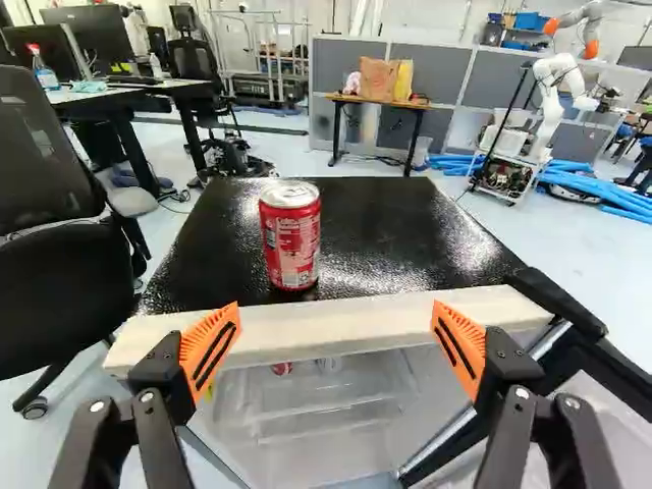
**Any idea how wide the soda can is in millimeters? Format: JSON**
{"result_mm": 56}

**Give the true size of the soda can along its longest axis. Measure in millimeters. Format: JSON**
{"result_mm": 113}

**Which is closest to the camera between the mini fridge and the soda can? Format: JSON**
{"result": "soda can"}

